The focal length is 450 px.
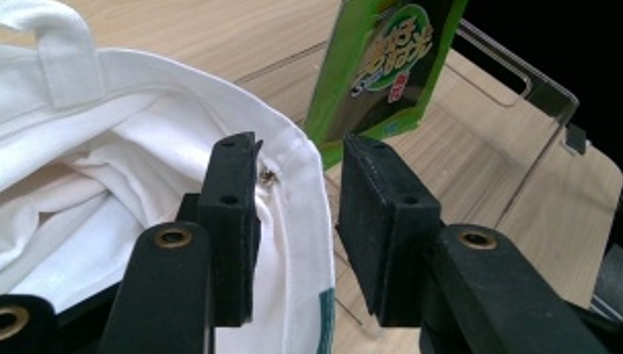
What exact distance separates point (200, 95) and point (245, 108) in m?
0.024

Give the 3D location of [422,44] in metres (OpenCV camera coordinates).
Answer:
(0.062, -0.075, 0.259)

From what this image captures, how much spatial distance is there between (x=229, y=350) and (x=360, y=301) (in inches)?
4.03

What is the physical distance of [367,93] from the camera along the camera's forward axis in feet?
0.834

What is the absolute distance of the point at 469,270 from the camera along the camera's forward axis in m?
0.070

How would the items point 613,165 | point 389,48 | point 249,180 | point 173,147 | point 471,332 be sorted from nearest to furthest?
point 471,332, point 249,180, point 173,147, point 389,48, point 613,165

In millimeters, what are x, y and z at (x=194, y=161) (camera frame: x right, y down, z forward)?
(-57, -7, 211)

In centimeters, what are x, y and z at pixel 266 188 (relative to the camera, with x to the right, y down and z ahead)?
(-2.2, 0.5, 21.6)

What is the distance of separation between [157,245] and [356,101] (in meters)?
0.194

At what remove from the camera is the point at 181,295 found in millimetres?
61

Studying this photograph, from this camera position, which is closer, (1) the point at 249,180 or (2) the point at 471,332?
(2) the point at 471,332

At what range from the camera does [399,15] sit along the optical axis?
0.226m

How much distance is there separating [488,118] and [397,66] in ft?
0.770

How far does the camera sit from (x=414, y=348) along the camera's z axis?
27.4cm

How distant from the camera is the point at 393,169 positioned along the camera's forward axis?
0.097 metres

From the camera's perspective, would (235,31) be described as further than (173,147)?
Yes

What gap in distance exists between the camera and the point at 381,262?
86 millimetres

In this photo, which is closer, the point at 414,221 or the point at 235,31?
the point at 414,221

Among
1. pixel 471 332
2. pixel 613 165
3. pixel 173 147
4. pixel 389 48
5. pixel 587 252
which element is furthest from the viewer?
pixel 613 165

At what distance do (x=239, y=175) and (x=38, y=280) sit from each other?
0.166 metres

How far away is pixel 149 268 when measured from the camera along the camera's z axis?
66mm

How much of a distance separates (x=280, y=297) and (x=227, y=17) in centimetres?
30.8

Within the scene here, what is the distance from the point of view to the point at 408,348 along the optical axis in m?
0.273
